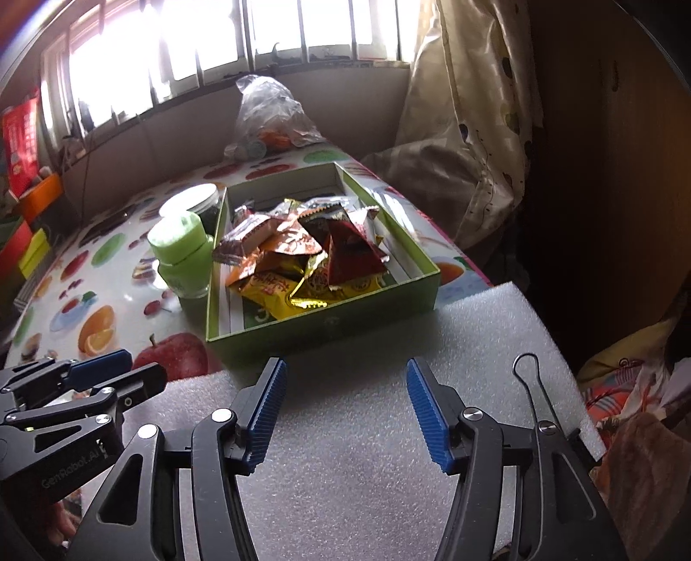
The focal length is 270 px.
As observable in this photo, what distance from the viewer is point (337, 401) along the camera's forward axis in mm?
133

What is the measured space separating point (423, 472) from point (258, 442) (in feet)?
0.27

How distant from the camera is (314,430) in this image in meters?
0.12

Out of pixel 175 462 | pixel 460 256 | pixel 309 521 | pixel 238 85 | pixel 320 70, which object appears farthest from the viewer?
pixel 320 70

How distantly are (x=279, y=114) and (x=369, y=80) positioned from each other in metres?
0.32

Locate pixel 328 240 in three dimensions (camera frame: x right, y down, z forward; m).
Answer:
(-0.010, -0.035, 0.172)

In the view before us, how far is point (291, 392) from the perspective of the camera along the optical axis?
0.456 ft

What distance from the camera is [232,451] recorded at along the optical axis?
6.2 cm

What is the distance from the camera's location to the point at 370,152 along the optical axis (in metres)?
0.69

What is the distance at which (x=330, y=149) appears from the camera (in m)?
0.48

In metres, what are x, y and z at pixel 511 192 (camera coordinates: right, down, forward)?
(0.363, -0.218, 0.463)

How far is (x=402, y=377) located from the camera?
5.46 inches

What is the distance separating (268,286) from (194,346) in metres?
0.07

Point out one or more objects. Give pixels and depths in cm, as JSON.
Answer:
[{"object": "green box", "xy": [328, 328], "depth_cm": 15.1}]

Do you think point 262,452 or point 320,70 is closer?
point 262,452

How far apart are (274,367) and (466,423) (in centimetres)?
7.5

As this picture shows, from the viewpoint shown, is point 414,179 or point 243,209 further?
point 414,179

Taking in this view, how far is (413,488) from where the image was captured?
9.7cm
